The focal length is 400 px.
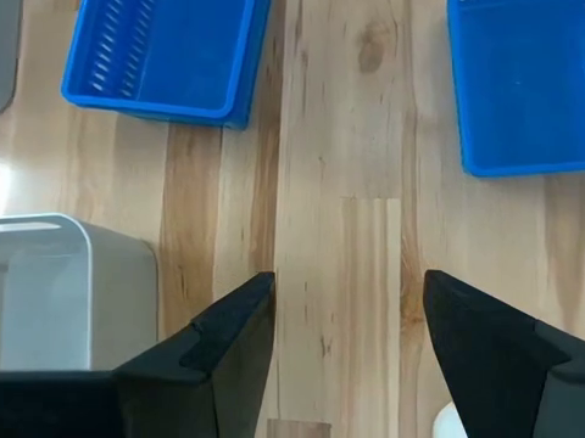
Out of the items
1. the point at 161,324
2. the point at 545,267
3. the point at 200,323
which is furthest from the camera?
the point at 161,324

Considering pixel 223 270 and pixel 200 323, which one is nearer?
pixel 200 323

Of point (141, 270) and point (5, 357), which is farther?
point (5, 357)

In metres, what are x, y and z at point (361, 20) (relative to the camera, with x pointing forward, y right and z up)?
(0.289, 0.051, 0.148)

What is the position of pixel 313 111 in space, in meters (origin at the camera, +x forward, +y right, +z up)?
(0.286, 0.016, 0.078)

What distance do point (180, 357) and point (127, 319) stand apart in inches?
8.17

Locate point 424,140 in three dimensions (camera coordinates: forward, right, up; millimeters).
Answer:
(268, 92, 54)

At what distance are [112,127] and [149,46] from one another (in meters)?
0.069

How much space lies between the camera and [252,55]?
27.5 centimetres

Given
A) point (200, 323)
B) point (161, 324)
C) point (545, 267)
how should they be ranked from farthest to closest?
point (161, 324), point (545, 267), point (200, 323)

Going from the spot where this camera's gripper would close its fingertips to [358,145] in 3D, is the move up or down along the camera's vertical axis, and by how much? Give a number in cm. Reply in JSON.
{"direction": "up", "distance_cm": 7.2}

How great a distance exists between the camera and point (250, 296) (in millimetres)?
88

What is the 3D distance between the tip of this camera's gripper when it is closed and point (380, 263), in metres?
0.161

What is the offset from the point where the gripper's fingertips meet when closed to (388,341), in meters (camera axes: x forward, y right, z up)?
(0.147, 0.046, -0.061)

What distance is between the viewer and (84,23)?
258mm

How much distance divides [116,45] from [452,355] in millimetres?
296

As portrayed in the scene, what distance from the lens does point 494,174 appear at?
21.0 centimetres

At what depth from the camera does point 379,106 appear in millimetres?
277

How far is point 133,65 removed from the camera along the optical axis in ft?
0.993

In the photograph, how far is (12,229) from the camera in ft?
0.840

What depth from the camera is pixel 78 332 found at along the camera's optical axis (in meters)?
0.298

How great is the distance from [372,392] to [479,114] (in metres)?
0.201

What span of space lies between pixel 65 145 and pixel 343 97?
221 mm

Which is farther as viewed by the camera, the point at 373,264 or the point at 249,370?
the point at 373,264

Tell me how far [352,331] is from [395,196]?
96 millimetres

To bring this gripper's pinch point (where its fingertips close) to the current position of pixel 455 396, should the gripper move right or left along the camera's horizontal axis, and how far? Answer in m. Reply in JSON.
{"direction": "right", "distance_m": 0.019}

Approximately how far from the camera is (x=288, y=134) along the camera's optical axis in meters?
0.288
